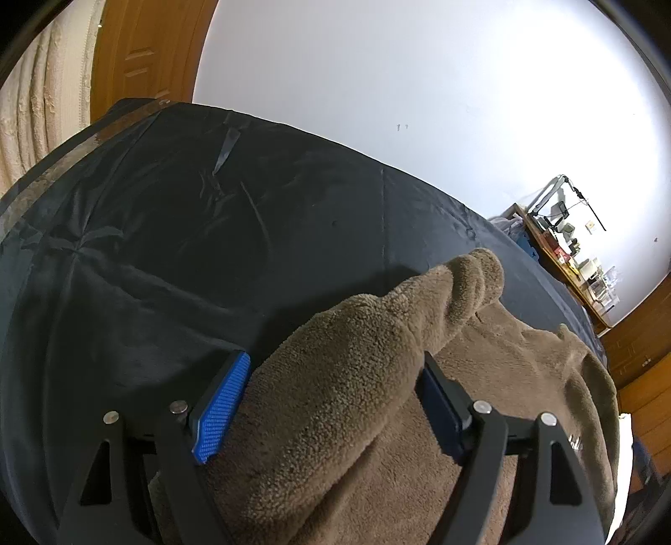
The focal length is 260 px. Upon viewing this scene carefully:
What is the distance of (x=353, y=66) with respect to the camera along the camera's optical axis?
939 mm

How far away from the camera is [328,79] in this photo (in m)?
1.014

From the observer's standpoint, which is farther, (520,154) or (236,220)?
(520,154)

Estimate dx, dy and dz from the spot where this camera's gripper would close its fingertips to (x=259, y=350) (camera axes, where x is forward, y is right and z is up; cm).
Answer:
(1.2, -4.2, -0.2)

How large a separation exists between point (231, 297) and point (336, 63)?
1.365m

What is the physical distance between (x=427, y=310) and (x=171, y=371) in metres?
0.139

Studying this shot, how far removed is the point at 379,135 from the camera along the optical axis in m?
1.244

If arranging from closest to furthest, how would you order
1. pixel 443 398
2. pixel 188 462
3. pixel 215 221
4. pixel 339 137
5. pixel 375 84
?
pixel 188 462 < pixel 443 398 < pixel 215 221 < pixel 375 84 < pixel 339 137

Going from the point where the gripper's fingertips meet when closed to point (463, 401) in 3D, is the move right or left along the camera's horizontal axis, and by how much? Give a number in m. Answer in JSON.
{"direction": "right", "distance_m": 0.044}

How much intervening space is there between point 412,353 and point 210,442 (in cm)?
7.7

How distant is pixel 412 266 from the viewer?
237 mm

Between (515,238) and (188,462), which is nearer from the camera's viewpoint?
(188,462)

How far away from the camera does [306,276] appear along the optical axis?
0.186 meters

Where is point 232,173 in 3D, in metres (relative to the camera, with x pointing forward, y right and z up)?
(0.222, -0.096, 0.109)

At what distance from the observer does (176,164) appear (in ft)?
0.670

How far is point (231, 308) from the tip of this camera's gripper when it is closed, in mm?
68

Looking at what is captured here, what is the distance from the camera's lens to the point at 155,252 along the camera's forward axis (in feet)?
0.495

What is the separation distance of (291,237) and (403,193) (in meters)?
0.190

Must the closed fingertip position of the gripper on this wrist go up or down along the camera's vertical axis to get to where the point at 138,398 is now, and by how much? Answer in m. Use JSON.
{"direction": "down", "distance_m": 0.025}

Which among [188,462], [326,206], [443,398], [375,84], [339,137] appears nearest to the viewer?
[188,462]

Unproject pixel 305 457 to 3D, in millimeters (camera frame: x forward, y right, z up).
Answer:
(66, -8, -52)

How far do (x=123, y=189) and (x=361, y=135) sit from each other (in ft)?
4.498

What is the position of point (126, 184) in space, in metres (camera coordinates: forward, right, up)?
(0.168, -0.189, 0.093)

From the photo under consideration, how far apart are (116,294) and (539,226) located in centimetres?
202.4

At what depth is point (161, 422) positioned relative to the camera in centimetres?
5.8

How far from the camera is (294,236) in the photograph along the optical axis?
204mm

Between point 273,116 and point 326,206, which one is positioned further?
point 273,116
